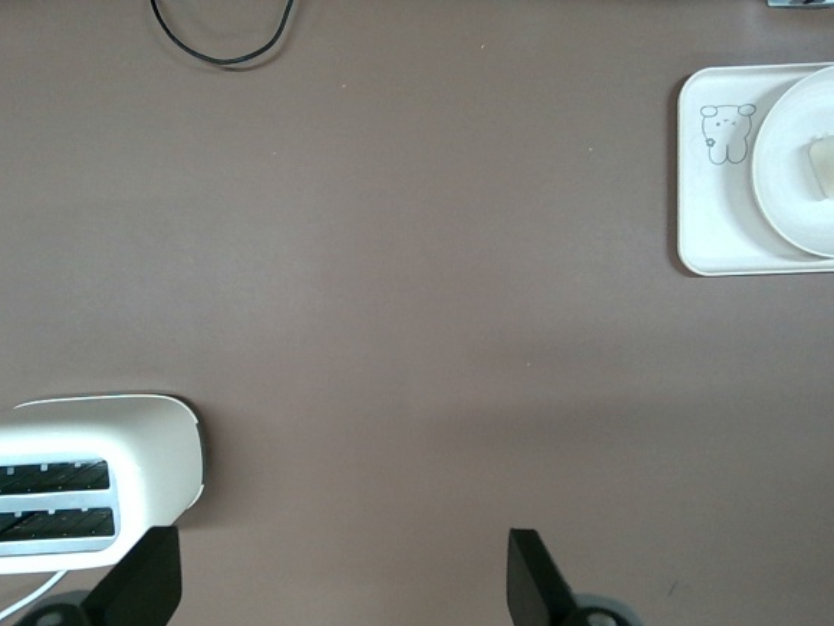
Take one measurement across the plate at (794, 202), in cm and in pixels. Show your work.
Actual span ≈ 16.7 cm
Edge pixels: (793, 87), (793, 243)
Span in pixels = 243 - 87 = 156 px
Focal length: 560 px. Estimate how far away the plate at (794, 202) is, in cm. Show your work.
Depth = focal length · actual span / span in pixels = 560 · 16.7 / 156 = 59.9 cm
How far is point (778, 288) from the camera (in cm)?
62.2
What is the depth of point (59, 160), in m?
0.61
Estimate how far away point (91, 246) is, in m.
0.61
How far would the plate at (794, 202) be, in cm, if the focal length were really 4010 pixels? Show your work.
Depth = focal length · actual span / span in pixels = 4010 · 16.7 / 156 = 429.3 cm
